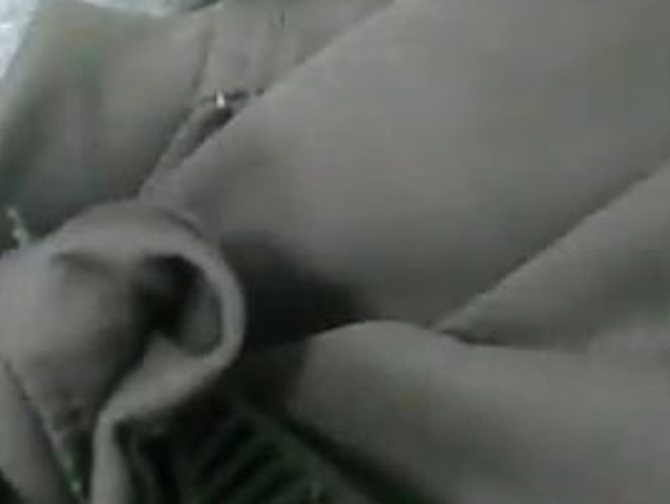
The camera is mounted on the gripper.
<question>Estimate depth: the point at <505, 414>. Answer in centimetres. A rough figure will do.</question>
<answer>The camera is 12 centimetres from the point at <505, 414>.</answer>
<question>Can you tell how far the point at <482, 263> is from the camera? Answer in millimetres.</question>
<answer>124 millimetres, roughly.</answer>
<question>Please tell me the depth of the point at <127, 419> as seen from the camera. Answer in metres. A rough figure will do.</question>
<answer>Roughly 0.11 metres.</answer>
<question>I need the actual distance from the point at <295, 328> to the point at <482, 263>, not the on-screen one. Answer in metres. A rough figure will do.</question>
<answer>They're about 0.02 metres apart.</answer>
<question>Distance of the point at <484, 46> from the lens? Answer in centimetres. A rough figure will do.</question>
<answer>Approximately 12 centimetres.</answer>
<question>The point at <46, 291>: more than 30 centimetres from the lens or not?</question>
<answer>No.</answer>
